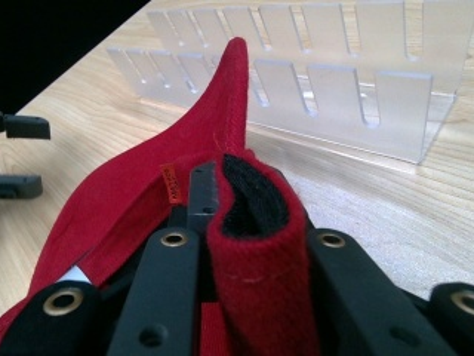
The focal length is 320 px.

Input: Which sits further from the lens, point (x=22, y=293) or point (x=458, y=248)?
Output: point (x=22, y=293)
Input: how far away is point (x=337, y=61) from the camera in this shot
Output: 25.7 centimetres
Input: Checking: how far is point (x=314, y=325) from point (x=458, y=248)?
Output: 14.3 centimetres
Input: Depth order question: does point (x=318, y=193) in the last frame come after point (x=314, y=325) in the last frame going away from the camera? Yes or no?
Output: yes
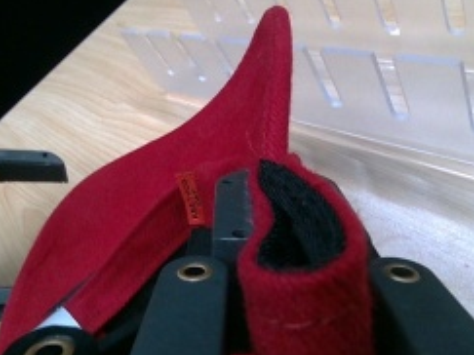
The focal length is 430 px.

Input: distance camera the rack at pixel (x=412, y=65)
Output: 17.7 centimetres
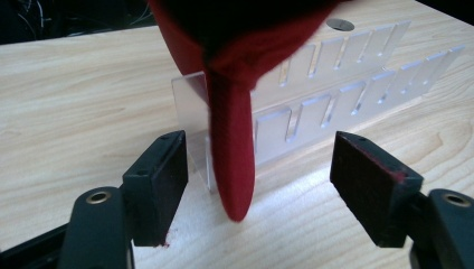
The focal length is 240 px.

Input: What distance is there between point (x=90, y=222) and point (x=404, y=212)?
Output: 8.5 centimetres
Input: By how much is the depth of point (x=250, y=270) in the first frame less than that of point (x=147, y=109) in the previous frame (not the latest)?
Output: 31.3 centimetres
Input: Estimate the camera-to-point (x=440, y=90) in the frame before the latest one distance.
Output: 18.0 centimetres
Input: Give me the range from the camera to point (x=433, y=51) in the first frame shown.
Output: 21.4 centimetres
